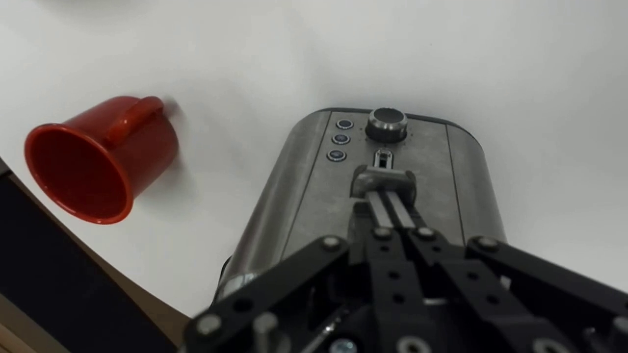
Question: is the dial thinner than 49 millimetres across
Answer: Yes.

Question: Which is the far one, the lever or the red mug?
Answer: red mug

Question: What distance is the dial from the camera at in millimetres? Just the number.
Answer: 230

